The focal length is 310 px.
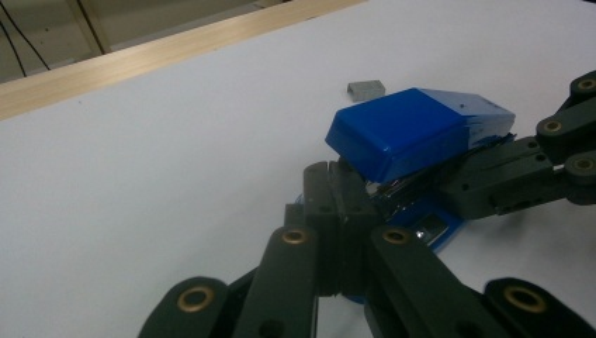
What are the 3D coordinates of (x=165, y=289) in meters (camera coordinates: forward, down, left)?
(0.124, 0.049, 0.054)

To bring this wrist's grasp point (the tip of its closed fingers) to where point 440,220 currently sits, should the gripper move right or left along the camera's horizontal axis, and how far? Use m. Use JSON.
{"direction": "right", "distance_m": 0.051}

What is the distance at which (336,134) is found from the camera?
0.307ft

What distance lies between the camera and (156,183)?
0.530 feet

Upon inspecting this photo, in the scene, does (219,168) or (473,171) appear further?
(219,168)

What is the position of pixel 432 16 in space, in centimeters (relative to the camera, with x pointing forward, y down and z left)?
(32.1, -16.2, -14.2)

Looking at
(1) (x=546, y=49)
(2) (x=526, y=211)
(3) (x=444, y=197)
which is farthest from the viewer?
(1) (x=546, y=49)

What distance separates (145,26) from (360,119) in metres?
1.419

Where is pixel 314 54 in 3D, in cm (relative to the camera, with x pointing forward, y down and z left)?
(26.0, -9.8, -1.4)

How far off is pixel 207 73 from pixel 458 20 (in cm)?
26.4

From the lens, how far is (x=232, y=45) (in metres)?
0.267

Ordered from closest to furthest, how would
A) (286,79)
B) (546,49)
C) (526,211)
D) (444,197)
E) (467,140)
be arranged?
1. (467,140)
2. (444,197)
3. (526,211)
4. (286,79)
5. (546,49)

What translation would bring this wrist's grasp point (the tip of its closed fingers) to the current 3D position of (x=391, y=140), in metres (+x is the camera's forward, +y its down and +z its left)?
(-0.029, -0.015, -0.016)

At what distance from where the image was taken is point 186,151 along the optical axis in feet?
0.585

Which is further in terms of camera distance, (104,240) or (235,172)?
(235,172)

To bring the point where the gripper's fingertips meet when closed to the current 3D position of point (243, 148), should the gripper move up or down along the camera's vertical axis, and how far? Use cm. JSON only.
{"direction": "up", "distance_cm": 2.0}

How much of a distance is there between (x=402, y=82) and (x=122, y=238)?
210mm

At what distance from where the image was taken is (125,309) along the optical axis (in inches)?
4.66

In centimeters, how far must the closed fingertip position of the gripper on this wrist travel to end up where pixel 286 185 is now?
5.2

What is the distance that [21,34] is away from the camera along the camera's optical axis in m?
0.925

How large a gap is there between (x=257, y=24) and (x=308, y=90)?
17.8cm

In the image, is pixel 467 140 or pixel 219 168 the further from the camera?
pixel 219 168

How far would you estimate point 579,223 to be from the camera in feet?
0.490

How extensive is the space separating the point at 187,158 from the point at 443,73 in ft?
0.670

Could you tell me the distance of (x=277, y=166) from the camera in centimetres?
17.1

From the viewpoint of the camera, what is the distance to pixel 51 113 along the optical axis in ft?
0.653

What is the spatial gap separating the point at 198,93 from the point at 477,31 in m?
0.272
